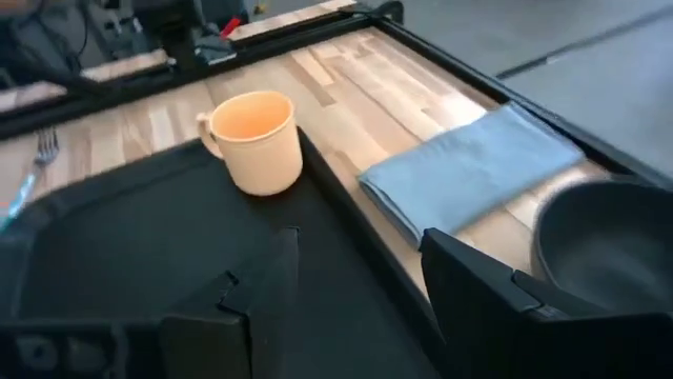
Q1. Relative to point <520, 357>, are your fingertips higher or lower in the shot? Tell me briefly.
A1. The fingertips are higher in the shot.

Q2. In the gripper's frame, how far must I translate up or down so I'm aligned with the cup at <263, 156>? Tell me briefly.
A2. Move 3.5 cm down.

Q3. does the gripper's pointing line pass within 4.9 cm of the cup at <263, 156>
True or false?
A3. False.

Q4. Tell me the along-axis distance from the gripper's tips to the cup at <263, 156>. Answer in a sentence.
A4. The remaining forward travel before the fingers are even with the cup at <263, 156> is 23.5 cm.

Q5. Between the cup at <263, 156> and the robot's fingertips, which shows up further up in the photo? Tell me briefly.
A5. The cup at <263, 156> is further up in the photo.

